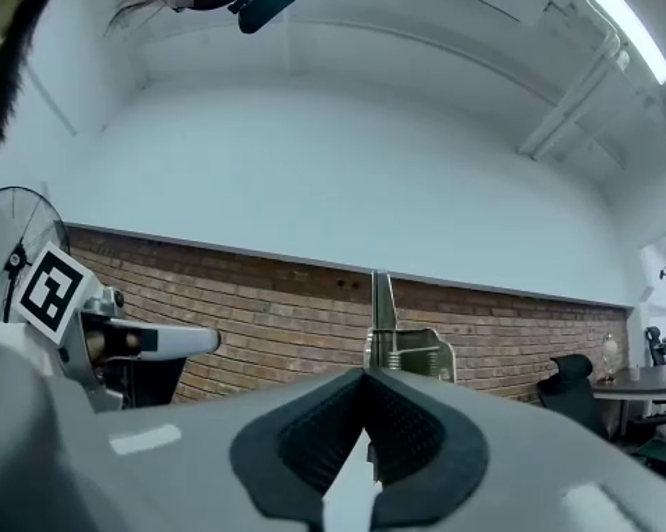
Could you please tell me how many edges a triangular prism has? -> Nine edges.
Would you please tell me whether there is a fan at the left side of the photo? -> Yes, there is.
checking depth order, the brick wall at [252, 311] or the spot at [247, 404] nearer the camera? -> The spot at [247, 404]
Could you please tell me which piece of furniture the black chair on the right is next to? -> A table.
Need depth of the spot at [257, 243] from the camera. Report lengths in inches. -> ~38.5 in
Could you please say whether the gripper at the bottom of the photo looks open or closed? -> The gripper looks closed, or very nearly so, with its dark fingertips meeting at the far end.
